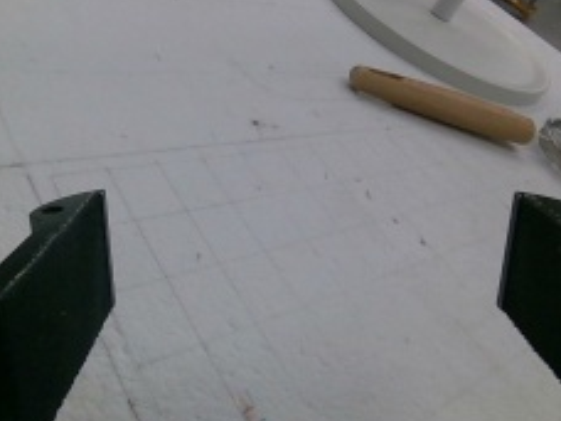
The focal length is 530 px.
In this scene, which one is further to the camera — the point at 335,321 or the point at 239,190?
the point at 239,190

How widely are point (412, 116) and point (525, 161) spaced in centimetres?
8.3

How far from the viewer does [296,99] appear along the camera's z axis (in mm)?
280

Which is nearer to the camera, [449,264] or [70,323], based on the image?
[70,323]

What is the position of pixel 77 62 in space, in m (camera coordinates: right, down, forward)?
(-0.087, -0.063, 0.221)

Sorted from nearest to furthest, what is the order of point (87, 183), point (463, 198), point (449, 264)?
point (87, 183) → point (449, 264) → point (463, 198)

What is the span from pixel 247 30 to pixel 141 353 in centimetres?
23.0

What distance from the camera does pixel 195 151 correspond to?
8.34 inches

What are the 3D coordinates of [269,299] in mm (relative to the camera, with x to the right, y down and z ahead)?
(-4, 28, 172)

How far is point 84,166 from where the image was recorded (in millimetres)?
179

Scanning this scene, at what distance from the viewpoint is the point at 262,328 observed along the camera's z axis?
16.2cm

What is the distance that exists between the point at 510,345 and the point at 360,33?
0.254m

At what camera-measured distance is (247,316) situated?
163mm

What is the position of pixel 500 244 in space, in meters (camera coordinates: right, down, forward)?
(0.107, 0.017, 0.265)

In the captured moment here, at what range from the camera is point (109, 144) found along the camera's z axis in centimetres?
19.2

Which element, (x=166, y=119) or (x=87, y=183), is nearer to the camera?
(x=87, y=183)

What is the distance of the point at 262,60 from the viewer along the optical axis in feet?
0.971

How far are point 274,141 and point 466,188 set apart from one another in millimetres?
112

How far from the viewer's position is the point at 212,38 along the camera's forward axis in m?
0.292

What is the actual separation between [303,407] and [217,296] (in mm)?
41

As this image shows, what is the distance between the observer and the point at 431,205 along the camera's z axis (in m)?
0.263

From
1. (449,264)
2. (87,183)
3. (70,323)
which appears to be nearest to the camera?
(70,323)

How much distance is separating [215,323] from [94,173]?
68 millimetres
